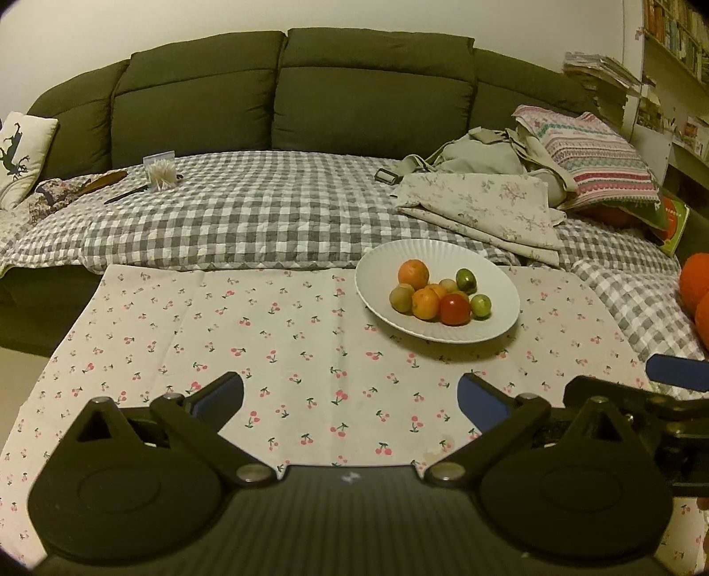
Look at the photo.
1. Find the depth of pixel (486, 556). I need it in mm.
Around 36 mm
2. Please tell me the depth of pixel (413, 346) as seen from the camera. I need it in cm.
Around 36.8 cm
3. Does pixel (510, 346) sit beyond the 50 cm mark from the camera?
No
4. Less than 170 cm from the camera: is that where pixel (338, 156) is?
Yes
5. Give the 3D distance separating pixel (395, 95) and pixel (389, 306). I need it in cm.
Around 70.9 cm
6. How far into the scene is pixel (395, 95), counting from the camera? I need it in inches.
Around 31.2 in
